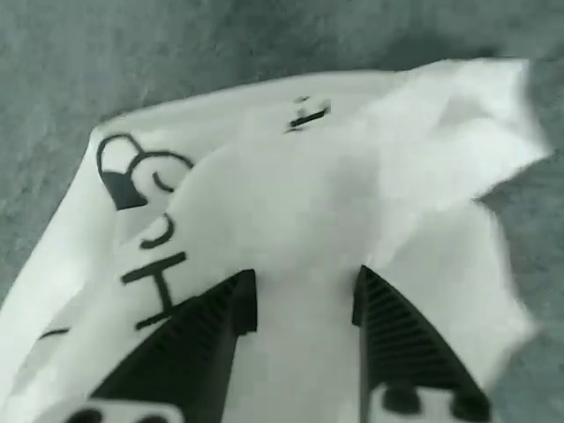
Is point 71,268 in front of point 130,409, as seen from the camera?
No
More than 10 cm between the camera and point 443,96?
Yes
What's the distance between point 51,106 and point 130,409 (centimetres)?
17.0 cm
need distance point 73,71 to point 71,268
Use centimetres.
9.4 cm
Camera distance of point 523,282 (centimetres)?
17.1 cm
